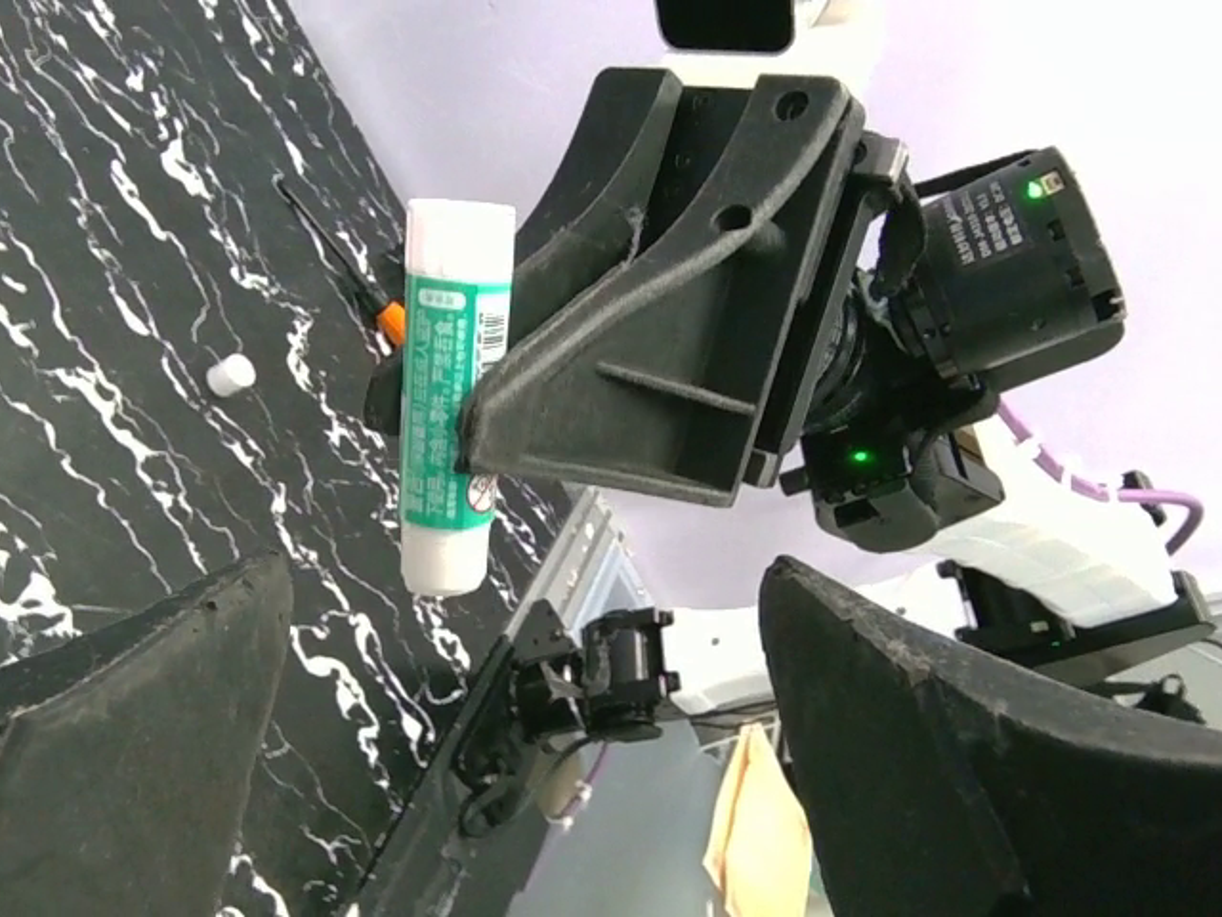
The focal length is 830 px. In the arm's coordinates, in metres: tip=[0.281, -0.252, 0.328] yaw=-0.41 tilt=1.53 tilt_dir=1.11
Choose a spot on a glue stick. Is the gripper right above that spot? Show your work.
Glue stick: at (463, 234)
Spot straight below the gripper: (444, 590)
Offset right in the image ~ -0.040 m (measured parallel to the ground, though from here the point appears right of the landing spot)
Offset up in the image ~ 0.040 m
Image right, in the arm's axes = (cos(yaw), sin(yaw)) = (cos(-0.41), sin(-0.41)) = (0.917, -0.399)
Image up, in the arm's axes = (-sin(yaw), cos(yaw)) = (0.399, 0.917)
Move = offset right * image right + offset up * image up = -0.040 * (0.917, -0.399) + 0.040 * (0.399, 0.917) = (-0.021, 0.053) m
New position = tip + move = (0.281, -0.252) + (-0.021, 0.053) = (0.260, -0.199) m
Length of the move = sqrt((-0.021)**2 + 0.053**2) = 0.057 m
Lined up (within 0.02 m)? 0.057 >= 0.02, so no
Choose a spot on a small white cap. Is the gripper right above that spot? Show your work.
Small white cap: at (231, 377)
Spot straight below the gripper: (444, 590)
Offset right in the image ~ 0.097 m (measured parallel to the ground, though from here the point appears left of the landing spot)
Offset up in the image ~ 0.267 m
Image right, in the arm's axes = (cos(yaw), sin(yaw)) = (cos(-0.41), sin(-0.41)) = (0.917, -0.399)
Image up, in the arm's axes = (-sin(yaw), cos(yaw)) = (0.399, 0.917)
Move = offset right * image right + offset up * image up = 0.097 * (0.917, -0.399) + 0.267 * (0.399, 0.917) = (0.195, 0.206) m
New position = tip + move = (0.281, -0.252) + (0.195, 0.206) = (0.476, -0.046) m
Length of the move = sqrt(0.195**2 + 0.206**2) = 0.284 m
Lined up (within 0.02 m)? 0.284 >= 0.02, so no
